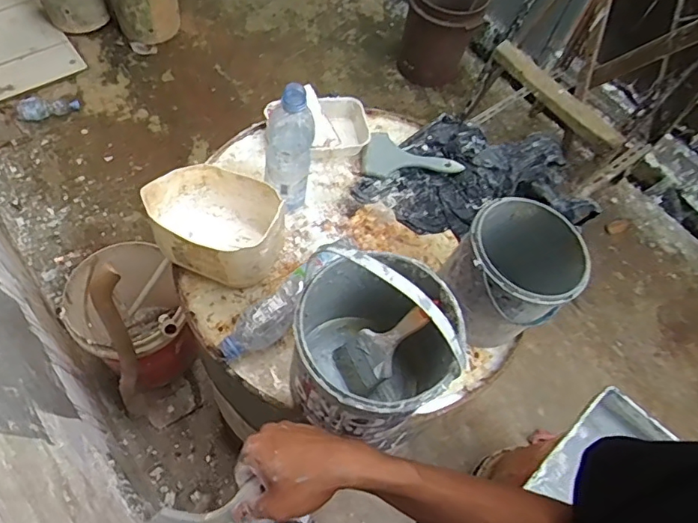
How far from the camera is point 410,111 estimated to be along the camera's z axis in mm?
2422

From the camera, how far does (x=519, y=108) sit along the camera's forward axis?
8.638ft

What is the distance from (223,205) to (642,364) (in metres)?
1.759

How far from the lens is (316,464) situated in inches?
16.48

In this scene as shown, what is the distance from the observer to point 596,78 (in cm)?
153.8

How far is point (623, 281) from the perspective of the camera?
2.108 metres

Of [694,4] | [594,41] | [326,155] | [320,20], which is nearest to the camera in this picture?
[326,155]

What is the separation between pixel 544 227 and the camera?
0.732 meters

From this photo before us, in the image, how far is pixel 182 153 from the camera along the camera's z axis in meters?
2.082

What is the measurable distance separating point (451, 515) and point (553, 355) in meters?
1.599

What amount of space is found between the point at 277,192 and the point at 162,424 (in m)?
1.076

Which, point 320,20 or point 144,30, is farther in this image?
point 320,20

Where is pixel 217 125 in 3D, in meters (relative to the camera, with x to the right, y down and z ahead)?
(-0.585, -0.604, 2.237)

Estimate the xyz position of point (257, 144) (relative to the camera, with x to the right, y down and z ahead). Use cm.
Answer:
(-16.8, -21.3, 92.1)

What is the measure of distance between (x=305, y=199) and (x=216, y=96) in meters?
1.599

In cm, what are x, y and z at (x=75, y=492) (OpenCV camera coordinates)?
(-42.6, 36.0, 76.7)

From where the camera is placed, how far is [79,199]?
6.286 ft

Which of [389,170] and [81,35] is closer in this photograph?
[389,170]

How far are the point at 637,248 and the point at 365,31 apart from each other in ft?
5.256

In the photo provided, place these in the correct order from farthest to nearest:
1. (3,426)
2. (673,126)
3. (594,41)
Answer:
(673,126)
(594,41)
(3,426)

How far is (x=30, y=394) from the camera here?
0.838 metres

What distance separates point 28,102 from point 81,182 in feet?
1.704

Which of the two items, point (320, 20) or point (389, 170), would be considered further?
point (320, 20)
